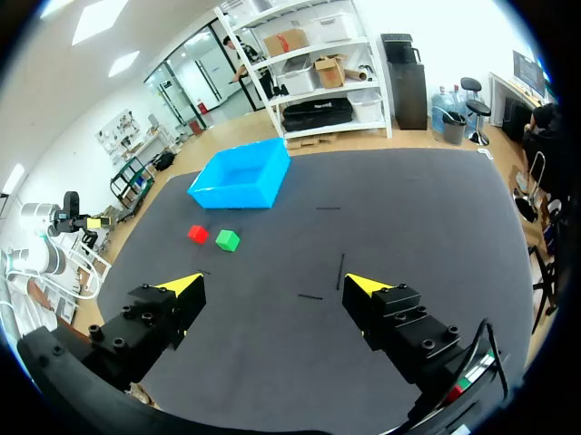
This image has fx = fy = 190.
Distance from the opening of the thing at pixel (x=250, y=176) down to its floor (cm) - 7.1 centimetres
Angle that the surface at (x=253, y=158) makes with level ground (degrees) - 86 degrees
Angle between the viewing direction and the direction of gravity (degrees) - 43 degrees
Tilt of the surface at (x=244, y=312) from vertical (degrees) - 90 degrees
